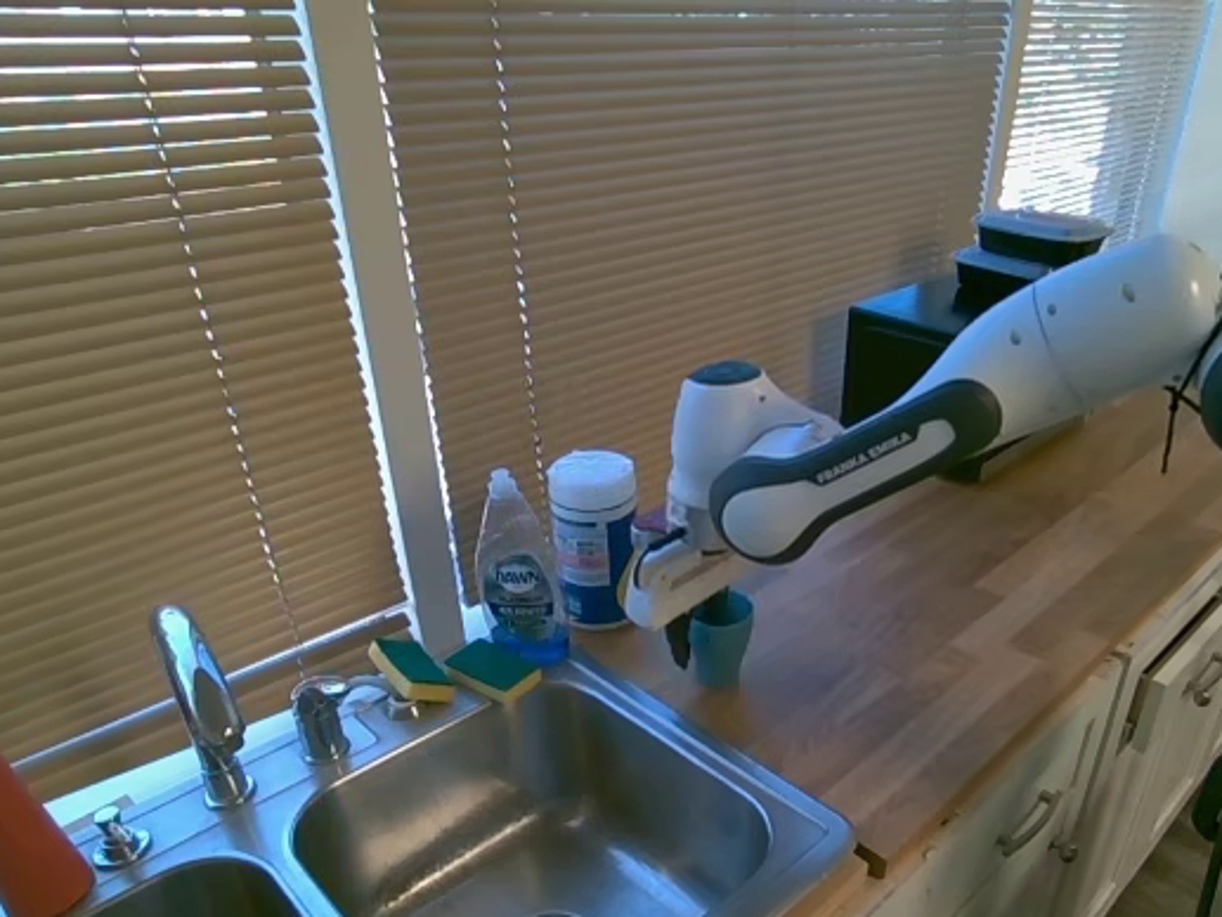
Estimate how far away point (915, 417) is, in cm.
72.7
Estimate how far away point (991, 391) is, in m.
0.716
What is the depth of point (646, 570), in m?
0.929
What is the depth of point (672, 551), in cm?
94.4
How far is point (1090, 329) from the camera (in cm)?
68.4
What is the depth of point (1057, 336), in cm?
69.7
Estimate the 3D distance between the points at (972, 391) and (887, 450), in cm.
7.6
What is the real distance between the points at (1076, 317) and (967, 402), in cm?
9.5
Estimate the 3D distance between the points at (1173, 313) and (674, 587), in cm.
49.6
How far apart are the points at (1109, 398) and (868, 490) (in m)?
0.191
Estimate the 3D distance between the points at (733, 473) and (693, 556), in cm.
16.6
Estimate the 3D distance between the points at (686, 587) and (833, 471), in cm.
25.7
